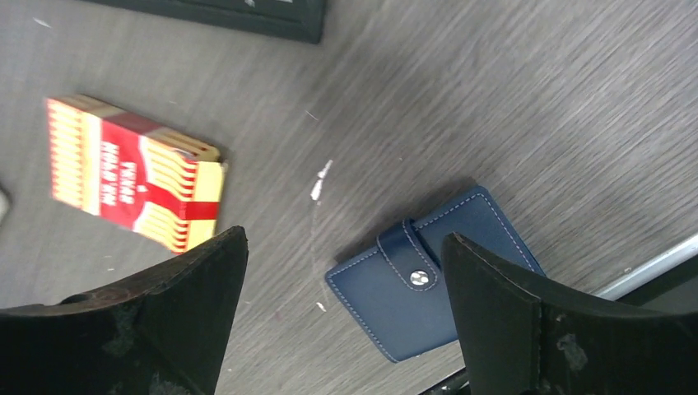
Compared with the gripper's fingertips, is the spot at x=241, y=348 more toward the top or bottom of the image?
Bottom
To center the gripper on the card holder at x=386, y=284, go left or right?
right
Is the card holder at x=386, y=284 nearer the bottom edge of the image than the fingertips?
Yes
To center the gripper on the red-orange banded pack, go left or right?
left
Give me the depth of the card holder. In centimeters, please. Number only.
19.8
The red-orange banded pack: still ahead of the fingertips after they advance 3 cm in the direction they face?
Yes
